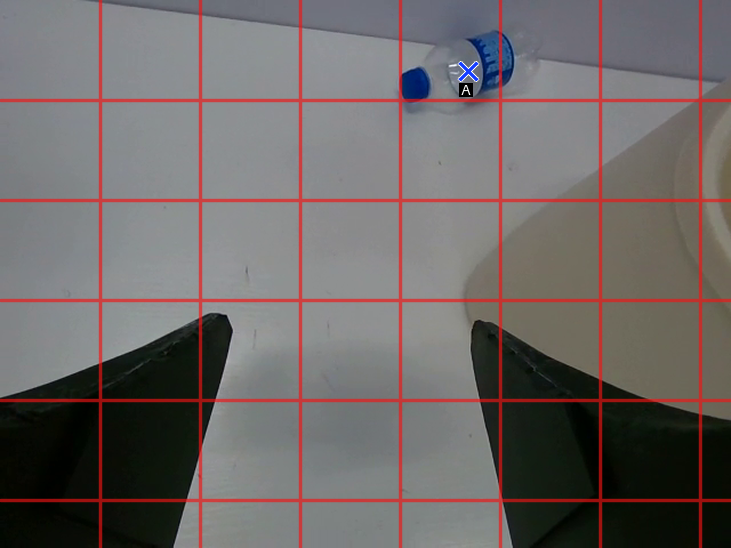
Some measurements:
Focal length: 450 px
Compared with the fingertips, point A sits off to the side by 10.6 cm to the right.
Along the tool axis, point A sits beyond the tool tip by 36.0 cm.
